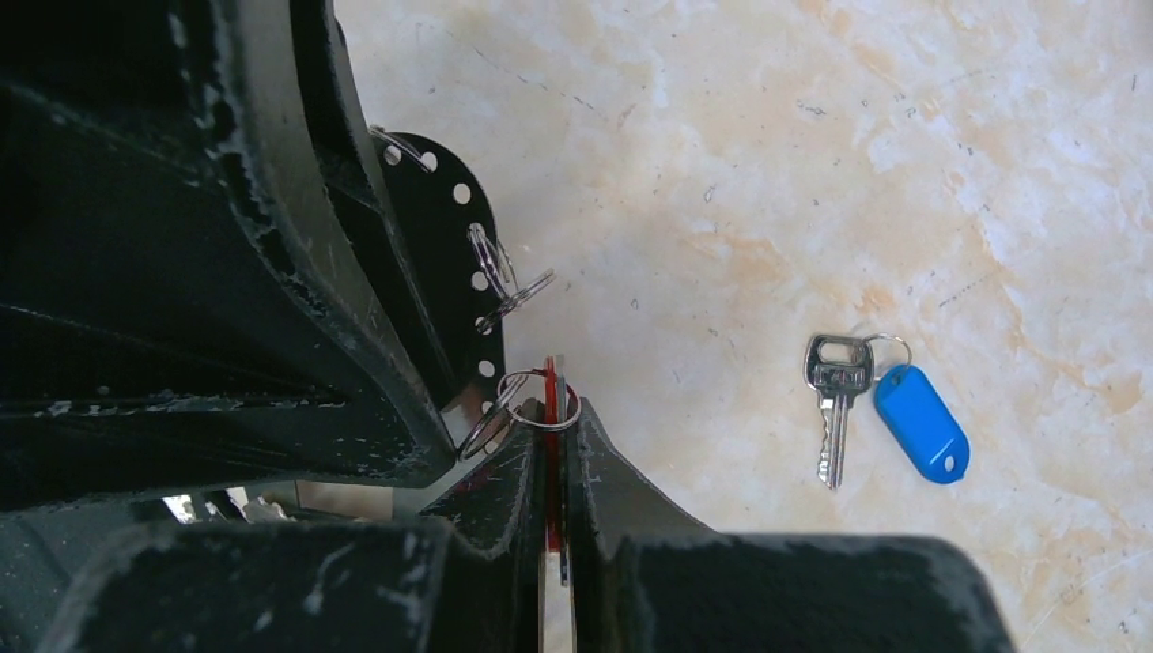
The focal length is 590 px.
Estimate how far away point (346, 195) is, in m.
0.09
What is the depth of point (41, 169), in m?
0.05
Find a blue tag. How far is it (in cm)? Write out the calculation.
Pixel: (906, 400)
Edge pixels: (887, 373), (959, 479)
Apparent span = sqrt((959 - 887)**2 + (479 - 373)**2) = 128 px
Actual span ~ 4.7 cm
Distance = focal length * actual span / apparent span = 590 * 4.7 / 128 = 21.7 cm
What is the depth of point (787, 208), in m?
0.21
